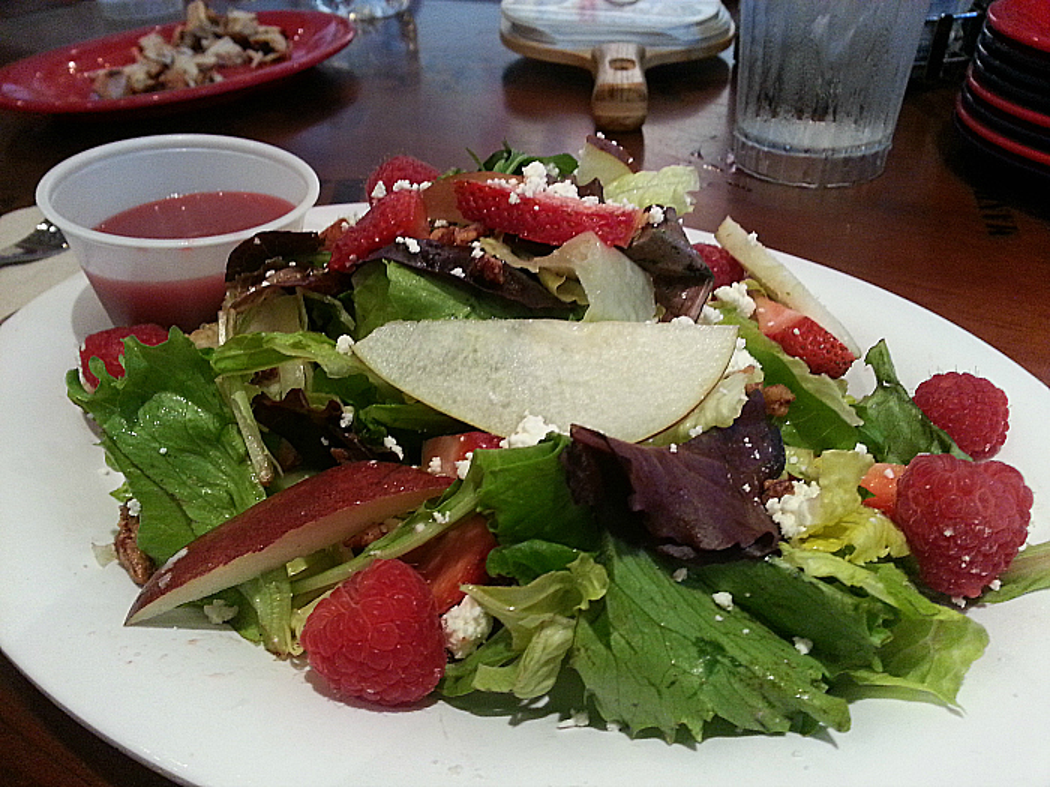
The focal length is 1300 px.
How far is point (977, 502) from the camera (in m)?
0.226
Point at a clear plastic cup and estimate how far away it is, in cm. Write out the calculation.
Position in the image: (156, 179)
Edge pixels: (69, 245), (315, 176)
Size in pixels = √((315 - 69)² + (245 - 176)²) = 255 px
Real size ≈ 6.3 cm
Depth = focal length · real size / size in pixels = 1300 · 6.3 / 255 = 32.1 cm
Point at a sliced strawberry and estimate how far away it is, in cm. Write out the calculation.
Position in the image: (543, 213)
Edge pixels: (456, 198), (636, 228)
Size in pixels = √((636 - 456)² + (228 - 198)²) = 182 px
Real size ≈ 3.8 cm
Depth = focal length · real size / size in pixels = 1300 · 3.8 / 182 = 27.1 cm
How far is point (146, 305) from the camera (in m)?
0.307
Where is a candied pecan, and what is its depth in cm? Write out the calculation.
Position in the image: (131, 549)
Edge pixels: (120, 507), (141, 583)
Size in pixels = √((141 - 120)² + (583 - 507)²) = 79 px
Real size ≈ 1.4 cm
Depth = focal length · real size / size in pixels = 1300 · 1.4 / 79 = 23.0 cm
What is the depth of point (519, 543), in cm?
22.5
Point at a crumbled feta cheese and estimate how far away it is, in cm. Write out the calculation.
Position in the image: (528, 432)
Edge pixels: (500, 445), (552, 424)
Size in pixels = √((552 - 500)² + (445 - 424)²) = 56 px
Real size ≈ 1.0 cm
Depth = focal length · real size / size in pixels = 1300 · 1.0 / 56 = 23.2 cm
